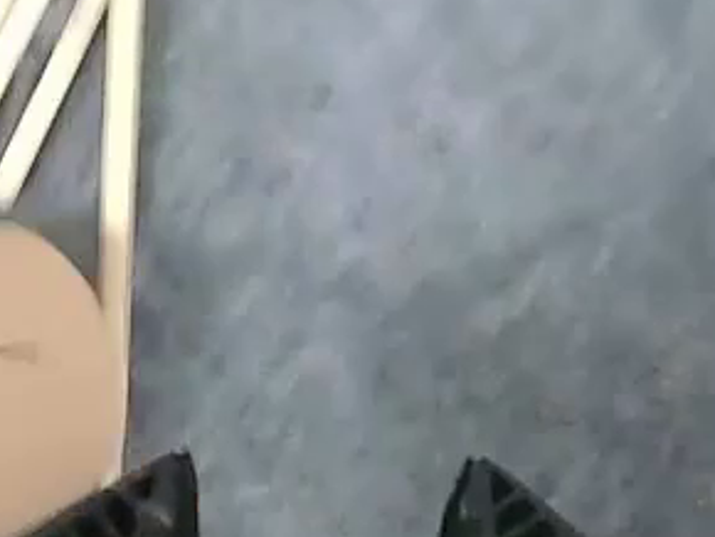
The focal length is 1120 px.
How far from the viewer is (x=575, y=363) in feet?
0.839

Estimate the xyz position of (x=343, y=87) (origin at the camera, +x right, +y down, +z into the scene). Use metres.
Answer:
(-0.003, -0.038, 0.238)

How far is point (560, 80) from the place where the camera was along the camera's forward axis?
25.2 centimetres

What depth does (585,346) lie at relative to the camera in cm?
25.6

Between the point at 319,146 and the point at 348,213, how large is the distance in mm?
15

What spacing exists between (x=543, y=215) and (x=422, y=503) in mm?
69

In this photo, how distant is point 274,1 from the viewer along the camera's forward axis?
23.3 cm

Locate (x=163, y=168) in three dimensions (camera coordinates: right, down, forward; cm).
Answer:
(-3.9, -2.0, 22.7)

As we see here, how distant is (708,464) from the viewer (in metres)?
0.266

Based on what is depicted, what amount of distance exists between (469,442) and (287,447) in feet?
0.136

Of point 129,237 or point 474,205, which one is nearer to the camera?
point 129,237

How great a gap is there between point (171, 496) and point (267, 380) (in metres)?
0.114

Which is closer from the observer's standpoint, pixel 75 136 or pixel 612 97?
pixel 75 136

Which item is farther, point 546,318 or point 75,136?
point 546,318

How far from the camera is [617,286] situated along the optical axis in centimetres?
25.8

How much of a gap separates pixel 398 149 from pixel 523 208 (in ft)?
0.103

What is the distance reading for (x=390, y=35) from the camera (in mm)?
241

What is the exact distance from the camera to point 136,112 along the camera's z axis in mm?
221

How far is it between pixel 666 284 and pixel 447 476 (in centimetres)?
6.6

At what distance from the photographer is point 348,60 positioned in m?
0.238

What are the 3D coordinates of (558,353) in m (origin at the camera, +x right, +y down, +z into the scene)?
(0.044, 0.019, 0.254)
